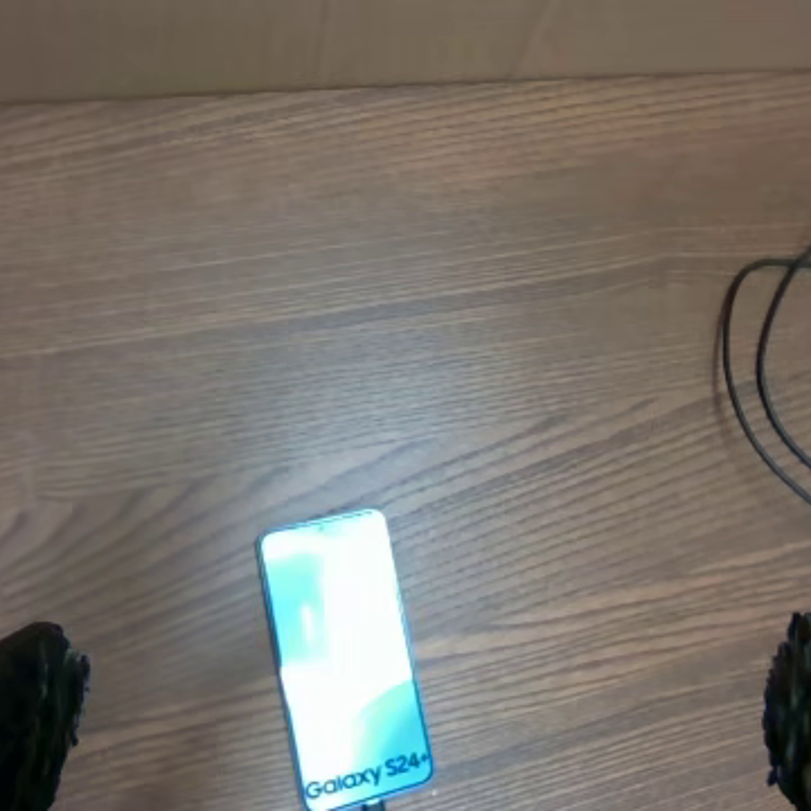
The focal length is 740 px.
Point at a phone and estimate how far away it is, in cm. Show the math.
Position in the image: (345, 658)
Opposite edges: (279, 673), (412, 649)
Span in the image = sqrt((412 - 279)^2 + (673 - 649)^2) = 135 px
Actual span: about 7.7 cm
Depth = focal length * actual span / span in the image = 740 * 7.7 / 135 = 42.2 cm
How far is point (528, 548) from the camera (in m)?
0.471
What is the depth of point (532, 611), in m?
0.462
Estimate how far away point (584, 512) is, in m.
0.486
